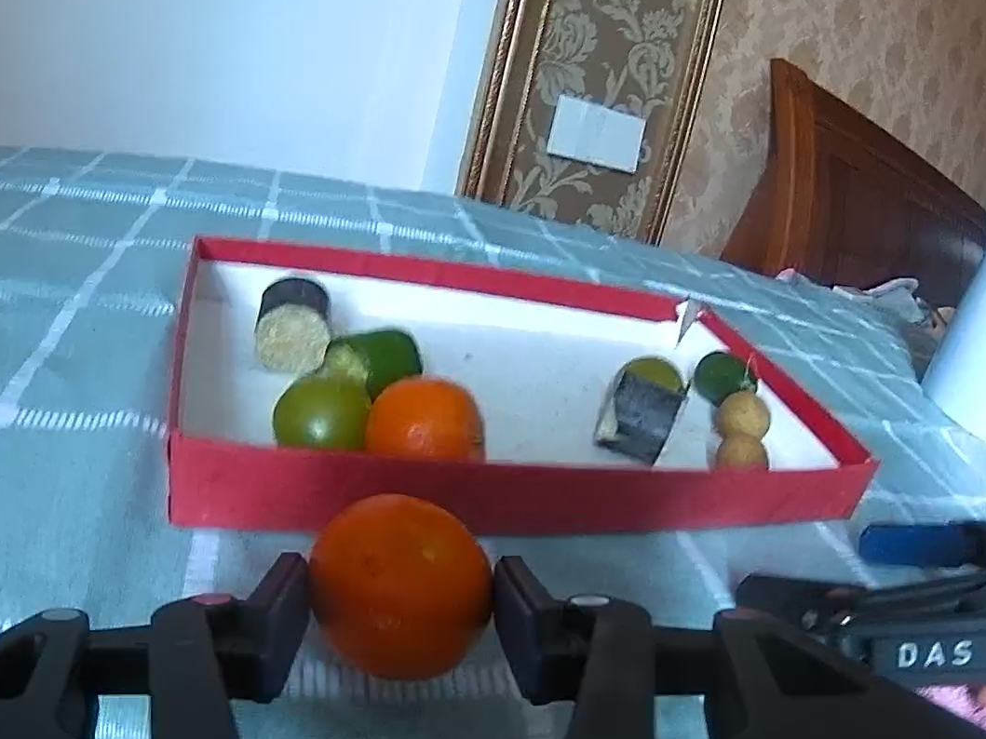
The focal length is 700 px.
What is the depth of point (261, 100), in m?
0.84
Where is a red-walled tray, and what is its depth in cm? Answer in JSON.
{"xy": [539, 351], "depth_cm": 37.9}
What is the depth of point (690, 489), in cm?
23.9
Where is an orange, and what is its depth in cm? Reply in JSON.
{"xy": [399, 577], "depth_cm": 13.2}
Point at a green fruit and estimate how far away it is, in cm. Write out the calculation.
Pixel: (321, 413)
Endpoints: (273, 408), (369, 414)
Size in pixels = √((369 − 273)² + (414 − 408)²) = 96 px
Actual size ≈ 3.2 cm
Depth = focal length × actual size / size in pixels = 700 × 3.2 / 96 = 23.3 cm
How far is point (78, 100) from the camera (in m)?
0.75
